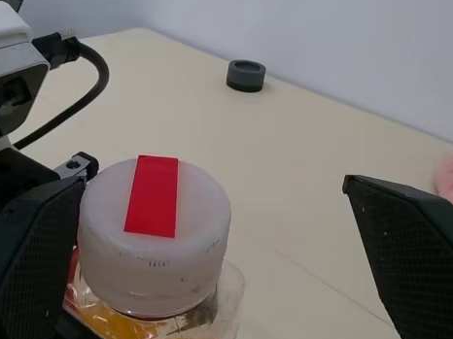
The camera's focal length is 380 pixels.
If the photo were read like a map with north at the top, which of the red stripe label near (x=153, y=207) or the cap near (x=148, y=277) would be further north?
the red stripe label
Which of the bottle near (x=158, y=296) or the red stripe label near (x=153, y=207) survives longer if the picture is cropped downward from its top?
the bottle
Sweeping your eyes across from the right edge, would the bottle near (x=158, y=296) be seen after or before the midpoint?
after
